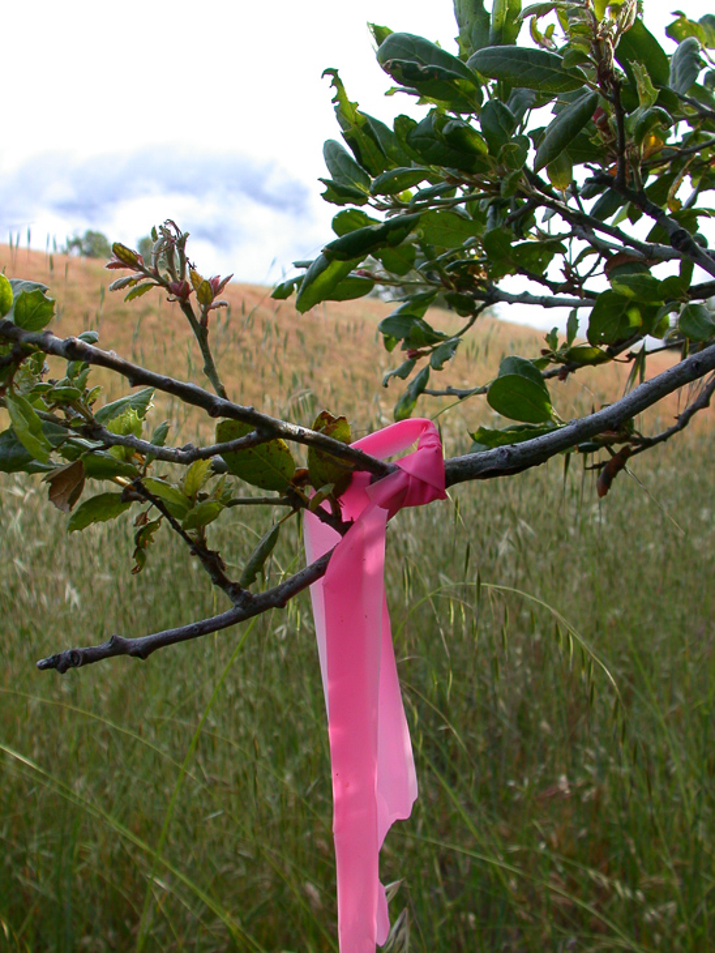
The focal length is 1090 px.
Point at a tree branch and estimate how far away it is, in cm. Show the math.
Location: (193, 628)
Edges: (42, 670), (326, 568)
Size in pixels = √((326 − 42)² + (670 − 568)²) = 302 px
Physical size ≈ 14.3 cm
Distance = focal length × physical size ÷ size in pixels = 1090 × 14.3 ÷ 302 = 51.6 cm
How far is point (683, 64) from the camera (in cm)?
72.7
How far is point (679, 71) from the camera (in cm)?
72.9
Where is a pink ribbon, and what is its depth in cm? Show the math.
Location: (368, 674)
Edges: (352, 952), (380, 431)
Size in pixels = √((380 − 352)² + (952 − 431)²) = 522 px
Physical size ≈ 29.3 cm
Distance = focal length × physical size ÷ size in pixels = 1090 × 29.3 ÷ 522 = 61.2 cm
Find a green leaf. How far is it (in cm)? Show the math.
Location: (526, 68)
Edges: (470, 56), (585, 81)
Size in pixels = √((585 − 470)² + (81 − 56)²) = 118 px
Physical size ≈ 6.4 cm
Distance = focal length × physical size ÷ size in pixels = 1090 × 6.4 ÷ 118 = 59.1 cm
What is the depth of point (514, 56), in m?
0.595
